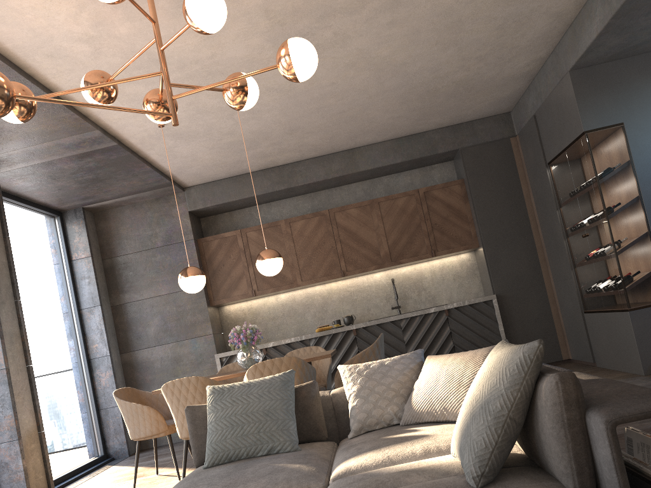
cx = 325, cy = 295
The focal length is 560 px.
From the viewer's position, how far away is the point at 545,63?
5.46 meters

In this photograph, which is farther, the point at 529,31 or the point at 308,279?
the point at 308,279

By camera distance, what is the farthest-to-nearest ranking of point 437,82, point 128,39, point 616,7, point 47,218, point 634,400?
point 47,218 > point 437,82 > point 616,7 > point 128,39 > point 634,400

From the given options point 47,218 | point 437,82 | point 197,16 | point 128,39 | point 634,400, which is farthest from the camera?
point 47,218

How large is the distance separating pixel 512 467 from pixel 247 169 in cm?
555

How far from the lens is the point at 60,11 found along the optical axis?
10.5 feet

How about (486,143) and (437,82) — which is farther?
(486,143)

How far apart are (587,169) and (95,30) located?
13.6 feet

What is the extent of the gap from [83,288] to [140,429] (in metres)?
2.70

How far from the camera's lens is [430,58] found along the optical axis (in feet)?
15.9

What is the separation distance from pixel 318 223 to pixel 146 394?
119 inches

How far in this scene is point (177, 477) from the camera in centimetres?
476

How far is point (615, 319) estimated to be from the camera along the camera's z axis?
16.9 feet

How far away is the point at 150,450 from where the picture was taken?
669cm

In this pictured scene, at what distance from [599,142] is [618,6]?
123cm

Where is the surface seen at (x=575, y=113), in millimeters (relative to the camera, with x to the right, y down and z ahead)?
(2245, -1635, 5039)

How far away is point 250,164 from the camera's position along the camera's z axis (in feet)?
21.8

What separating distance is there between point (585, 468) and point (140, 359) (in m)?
6.12

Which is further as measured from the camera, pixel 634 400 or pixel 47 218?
pixel 47 218

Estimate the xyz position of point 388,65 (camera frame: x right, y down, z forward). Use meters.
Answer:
(0.53, -1.97, 4.80)

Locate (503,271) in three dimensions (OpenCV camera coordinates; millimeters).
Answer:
(2095, -281, 6620)

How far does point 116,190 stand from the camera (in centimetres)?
637

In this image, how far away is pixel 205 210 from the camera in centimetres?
710
